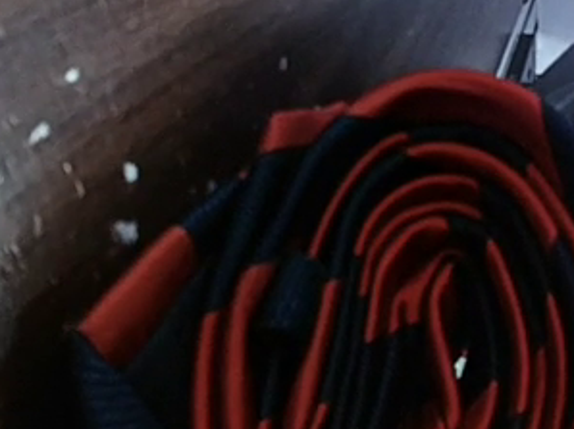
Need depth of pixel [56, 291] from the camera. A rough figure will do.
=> 7 centimeters
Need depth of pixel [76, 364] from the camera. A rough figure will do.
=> 7 centimeters
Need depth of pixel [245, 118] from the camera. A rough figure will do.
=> 11 centimeters
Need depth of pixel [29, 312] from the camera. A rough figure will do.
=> 7 centimeters
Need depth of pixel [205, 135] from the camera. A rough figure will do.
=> 10 centimeters
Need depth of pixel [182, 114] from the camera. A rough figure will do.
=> 9 centimeters
